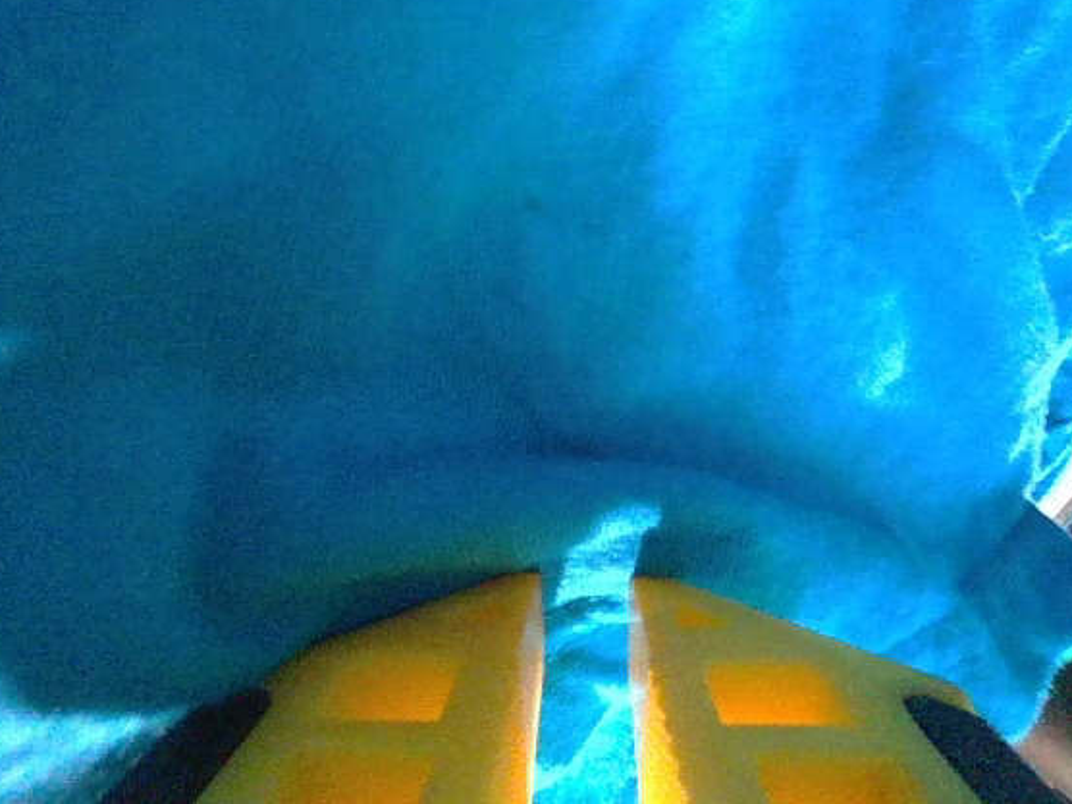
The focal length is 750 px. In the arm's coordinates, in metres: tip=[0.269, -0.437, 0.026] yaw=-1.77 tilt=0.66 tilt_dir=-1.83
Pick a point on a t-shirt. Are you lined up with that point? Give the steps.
T-shirt: at (535, 226)
Going straight down, the gripper lands at: (582, 615)
Gap right in the picture ≈ -0.002 m
Gap up in the picture ≈ 0.050 m
Picture right, in the arm's axes = (cos(yaw), sin(yaw)) = (cos(-1.77), sin(-1.77)) = (-0.198, -0.980)
Picture up, in the arm's axes = (-sin(yaw), cos(yaw)) = (0.980, -0.198)
Move = gap right · picture right + gap up · picture up = -0.002 · (-0.198, -0.980) + 0.050 · (0.980, -0.198) = (0.049, -0.008) m
Target = tip + move = (0.269, -0.437) + (0.049, -0.008) = (0.318, -0.445) m
Length of the move = √(0.049² + (-0.008)²) = 0.050 m
Lined up (within 0.02 m)? 0.050 ≥ 0.02, so no
